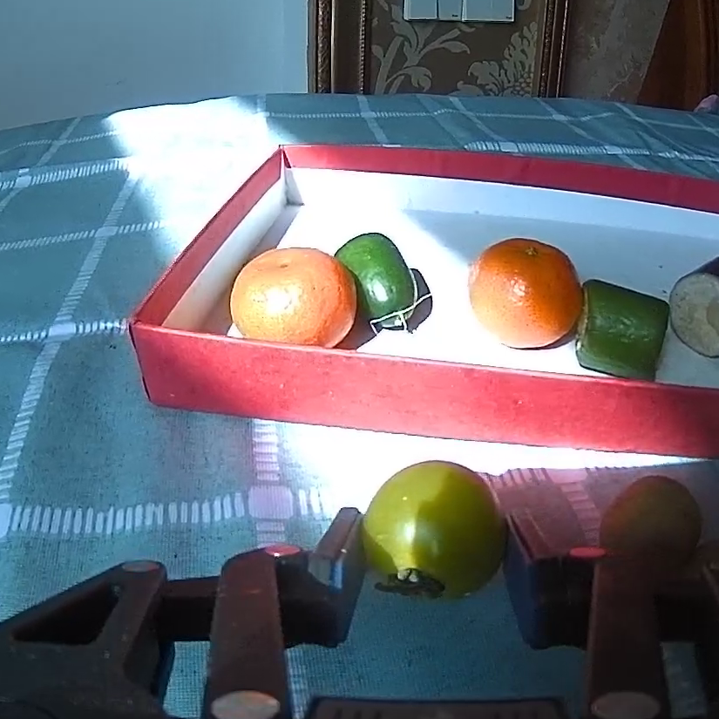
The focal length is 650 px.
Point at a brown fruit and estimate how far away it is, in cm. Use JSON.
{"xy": [651, 517], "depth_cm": 15.8}
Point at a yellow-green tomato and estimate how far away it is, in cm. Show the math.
Pixel: (435, 541)
Endpoints: (431, 597), (437, 461)
Size in pixels = sqrt((437 - 431)**2 + (597 - 461)**2) = 136 px
Actual size ~ 3.0 cm
Depth = focal length * actual size / size in pixels = 650 * 3.0 / 136 = 14.3 cm
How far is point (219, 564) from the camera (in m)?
0.165
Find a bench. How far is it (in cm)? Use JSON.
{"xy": [19, 354], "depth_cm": 23.0}
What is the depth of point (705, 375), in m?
0.248
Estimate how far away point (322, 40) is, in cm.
73.1
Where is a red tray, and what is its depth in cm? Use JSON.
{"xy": [542, 406], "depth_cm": 19.5}
